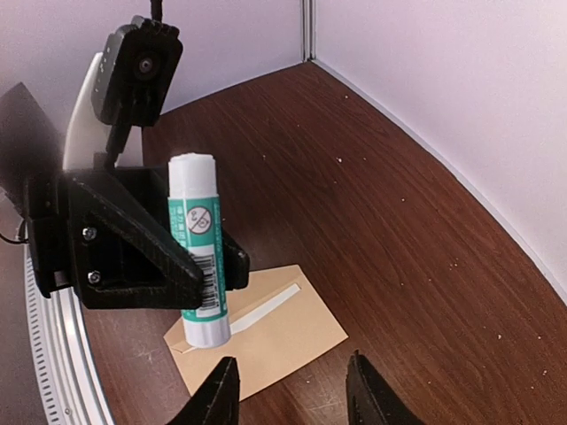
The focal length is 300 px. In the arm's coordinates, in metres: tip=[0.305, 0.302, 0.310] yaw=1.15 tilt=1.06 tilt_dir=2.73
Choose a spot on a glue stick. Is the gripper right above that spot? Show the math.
Glue stick: pixel (193, 197)
Spot straight below the gripper: (299, 396)
Offset right in the image: about -0.033 m
Offset up in the image: about 0.054 m
Image right, in the arm's axes = (cos(yaw), sin(yaw)) = (cos(1.15), sin(1.15)) = (0.408, 0.913)
Image up, in the arm's axes = (-sin(yaw), cos(yaw)) = (-0.913, 0.408)
Move = offset right * image right + offset up * image up = -0.033 * (0.408, 0.913) + 0.054 * (-0.913, 0.408) = (-0.063, -0.008) m
Target = tip + move = (0.305, 0.302) + (-0.063, -0.008) = (0.242, 0.294) m
Length of the move = sqrt((-0.063)^2 + (-0.008)^2) = 0.064 m
Lined up (within 0.02 m)? 0.064 >= 0.02, so no
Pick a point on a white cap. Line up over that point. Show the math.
White cap: pixel (191, 170)
Spot straight below the gripper: (299, 396)
Offset right in the image: about -0.033 m
Offset up in the image: about 0.061 m
Image right, in the arm's axes = (cos(yaw), sin(yaw)) = (cos(1.15), sin(1.15)) = (0.408, 0.913)
Image up, in the arm's axes = (-sin(yaw), cos(yaw)) = (-0.913, 0.408)
Move = offset right * image right + offset up * image up = -0.033 * (0.408, 0.913) + 0.061 * (-0.913, 0.408) = (-0.069, -0.005) m
Target = tip + move = (0.305, 0.302) + (-0.069, -0.005) = (0.236, 0.297) m
Length of the move = sqrt((-0.069)^2 + (-0.005)^2) = 0.069 m
Already lined up (within 0.02 m)? 0.069 >= 0.02, so no
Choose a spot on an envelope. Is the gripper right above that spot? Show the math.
Envelope: pixel (284, 327)
Spot straight below the gripper: (299, 396)
Offset right in the image: about -0.017 m
Offset up in the image: about 0.094 m
Image right, in the arm's axes = (cos(yaw), sin(yaw)) = (cos(1.15), sin(1.15)) = (0.408, 0.913)
Image up, in the arm's axes = (-sin(yaw), cos(yaw)) = (-0.913, 0.408)
Move = offset right * image right + offset up * image up = -0.017 * (0.408, 0.913) + 0.094 * (-0.913, 0.408) = (-0.093, 0.023) m
Target = tip + move = (0.305, 0.302) + (-0.093, 0.023) = (0.212, 0.325) m
Length of the move = sqrt((-0.093)^2 + 0.023^2) = 0.096 m
Lined up (within 0.02 m)? 0.096 >= 0.02, so no
